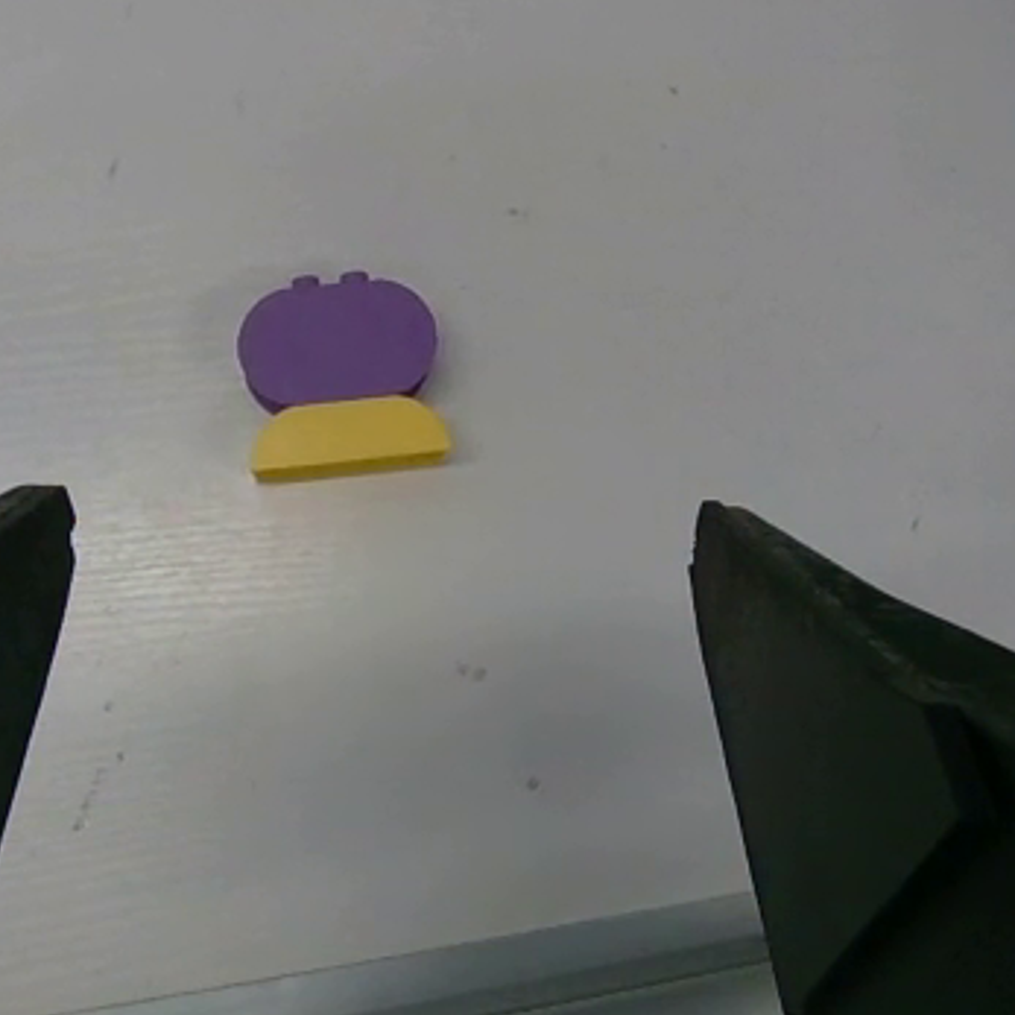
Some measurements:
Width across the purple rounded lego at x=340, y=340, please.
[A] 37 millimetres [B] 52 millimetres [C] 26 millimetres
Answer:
[A]
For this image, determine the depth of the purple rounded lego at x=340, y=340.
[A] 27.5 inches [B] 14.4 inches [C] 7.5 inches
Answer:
[B]
